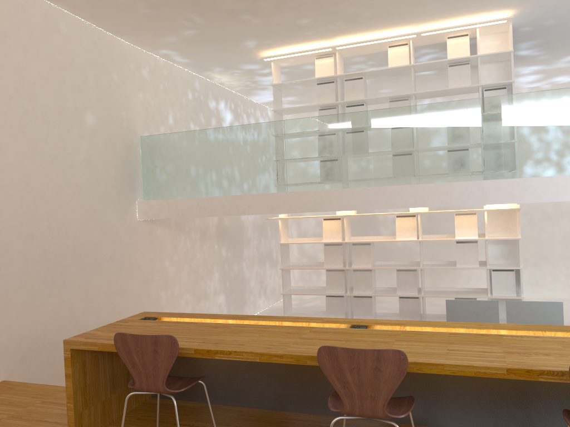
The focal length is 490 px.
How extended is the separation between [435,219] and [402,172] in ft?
17.3

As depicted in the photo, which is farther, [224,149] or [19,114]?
[224,149]

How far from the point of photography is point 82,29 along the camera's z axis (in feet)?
16.6

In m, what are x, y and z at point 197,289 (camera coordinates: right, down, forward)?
(-1.24, 1.07, 6.96)

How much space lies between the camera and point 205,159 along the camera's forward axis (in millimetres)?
5556

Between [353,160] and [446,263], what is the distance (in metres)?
2.03

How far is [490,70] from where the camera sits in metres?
5.80

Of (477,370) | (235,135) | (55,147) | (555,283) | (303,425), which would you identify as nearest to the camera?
(477,370)

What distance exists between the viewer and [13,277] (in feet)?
13.7

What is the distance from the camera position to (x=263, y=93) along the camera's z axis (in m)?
8.55

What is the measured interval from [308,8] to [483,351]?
3896 millimetres

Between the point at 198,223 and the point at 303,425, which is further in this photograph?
the point at 198,223

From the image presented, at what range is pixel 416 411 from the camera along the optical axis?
2.87 metres

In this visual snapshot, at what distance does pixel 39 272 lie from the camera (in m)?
4.42

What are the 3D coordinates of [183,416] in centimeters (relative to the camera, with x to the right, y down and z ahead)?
(-65, 130, 315)

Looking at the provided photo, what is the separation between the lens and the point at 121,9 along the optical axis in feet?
16.1

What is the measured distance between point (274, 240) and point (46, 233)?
5.68 meters

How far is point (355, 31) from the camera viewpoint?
5716 millimetres

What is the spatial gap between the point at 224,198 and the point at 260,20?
1931mm

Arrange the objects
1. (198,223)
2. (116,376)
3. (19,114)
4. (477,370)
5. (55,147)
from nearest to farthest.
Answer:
(477,370) < (116,376) < (19,114) < (55,147) < (198,223)

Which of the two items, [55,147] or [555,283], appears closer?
[55,147]

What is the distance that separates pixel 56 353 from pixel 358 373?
3.52 meters

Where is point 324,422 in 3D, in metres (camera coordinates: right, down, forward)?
(0.24, 1.26, 2.97)
